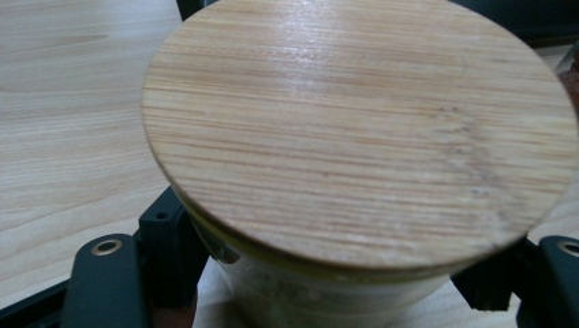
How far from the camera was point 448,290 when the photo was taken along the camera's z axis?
0.357 feet

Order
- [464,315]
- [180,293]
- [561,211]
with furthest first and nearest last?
[561,211]
[464,315]
[180,293]

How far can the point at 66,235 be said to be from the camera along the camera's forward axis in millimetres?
123

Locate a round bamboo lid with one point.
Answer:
(362, 129)

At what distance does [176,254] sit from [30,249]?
9.8cm

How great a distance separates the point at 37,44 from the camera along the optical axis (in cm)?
21.2

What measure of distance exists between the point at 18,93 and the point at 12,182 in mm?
73

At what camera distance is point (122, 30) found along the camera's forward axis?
0.729 feet

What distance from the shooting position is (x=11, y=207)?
0.432 ft

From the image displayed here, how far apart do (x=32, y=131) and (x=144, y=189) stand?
81 millimetres

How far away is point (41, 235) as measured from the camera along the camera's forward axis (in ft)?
0.41

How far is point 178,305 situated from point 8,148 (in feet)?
0.50

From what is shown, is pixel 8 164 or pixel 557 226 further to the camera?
pixel 8 164

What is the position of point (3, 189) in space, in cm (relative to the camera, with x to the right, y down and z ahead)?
(-13.3, 1.2, 13.7)

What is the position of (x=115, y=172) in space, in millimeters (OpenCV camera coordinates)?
(-84, 4, 143)

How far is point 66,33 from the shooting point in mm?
220

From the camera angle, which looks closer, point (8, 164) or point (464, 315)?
point (464, 315)

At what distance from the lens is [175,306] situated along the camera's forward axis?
0.226 ft
